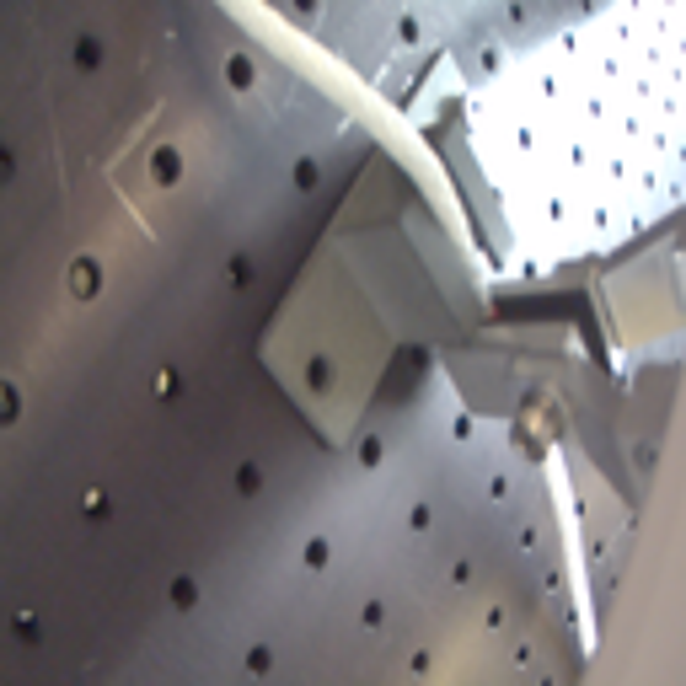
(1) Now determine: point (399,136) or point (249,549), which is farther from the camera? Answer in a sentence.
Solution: My answer is point (249,549).
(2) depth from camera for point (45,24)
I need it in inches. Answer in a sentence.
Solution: It's roughly 4 inches from the lens.
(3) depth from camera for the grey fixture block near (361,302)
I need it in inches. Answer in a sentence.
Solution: Its depth is about 5 inches.
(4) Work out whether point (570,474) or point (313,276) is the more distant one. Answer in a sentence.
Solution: Point (570,474) is further.
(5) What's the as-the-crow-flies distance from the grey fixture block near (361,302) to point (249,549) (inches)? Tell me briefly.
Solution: 2 inches
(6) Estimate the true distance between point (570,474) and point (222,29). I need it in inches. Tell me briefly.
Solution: Around 7 inches.
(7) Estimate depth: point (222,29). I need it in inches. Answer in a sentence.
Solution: The camera is 5 inches from point (222,29).
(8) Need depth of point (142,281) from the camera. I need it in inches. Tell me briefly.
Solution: Around 4 inches.
